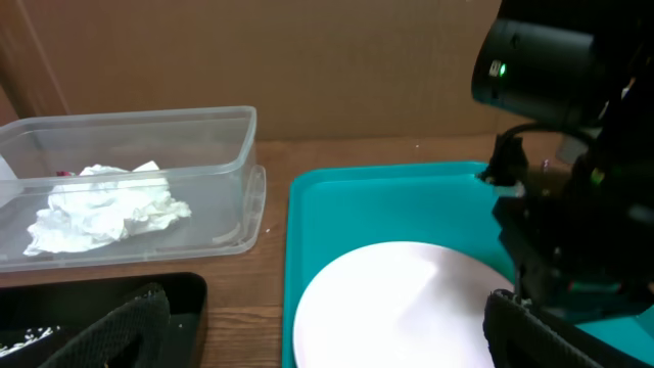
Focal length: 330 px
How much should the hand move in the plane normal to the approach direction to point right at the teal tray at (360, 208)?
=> 4.0 centimetres to the right, 13.7 centimetres down
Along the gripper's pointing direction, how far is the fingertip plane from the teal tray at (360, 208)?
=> 29.1 centimetres
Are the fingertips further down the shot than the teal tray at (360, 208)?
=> yes
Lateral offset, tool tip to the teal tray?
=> 4.0 centimetres to the right
